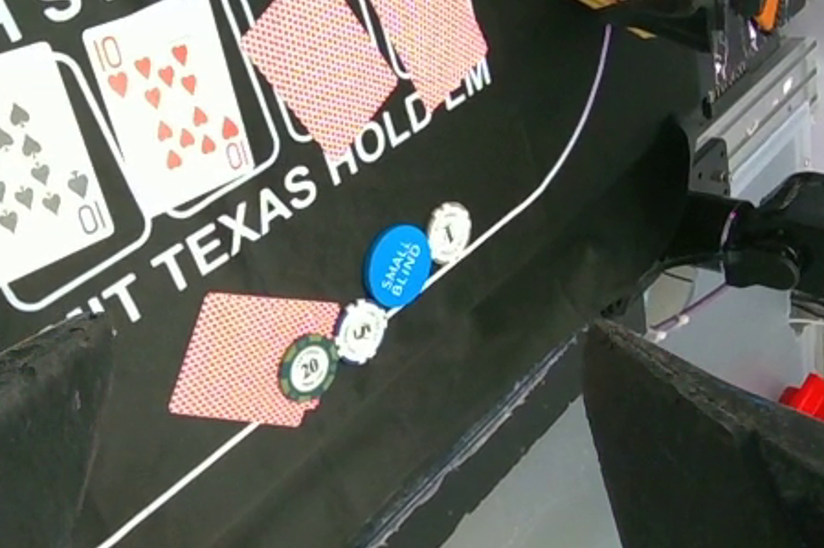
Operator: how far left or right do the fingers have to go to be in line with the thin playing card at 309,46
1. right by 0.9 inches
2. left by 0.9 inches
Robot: 2
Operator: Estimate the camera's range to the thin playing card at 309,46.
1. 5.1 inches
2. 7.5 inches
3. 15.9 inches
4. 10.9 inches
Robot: 3
